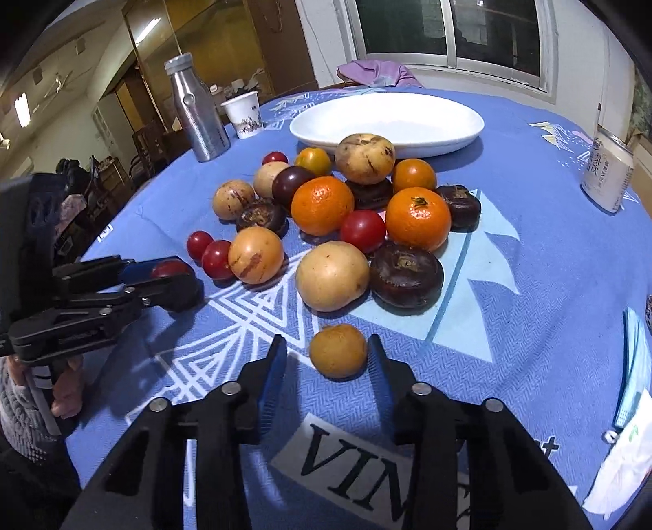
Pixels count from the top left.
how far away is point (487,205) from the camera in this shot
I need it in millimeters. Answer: ~179mm
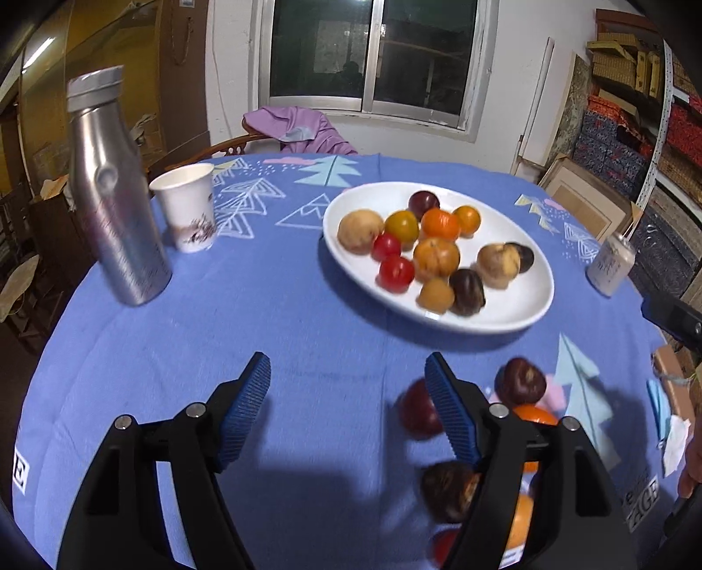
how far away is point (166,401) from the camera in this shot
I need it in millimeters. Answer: ~145mm
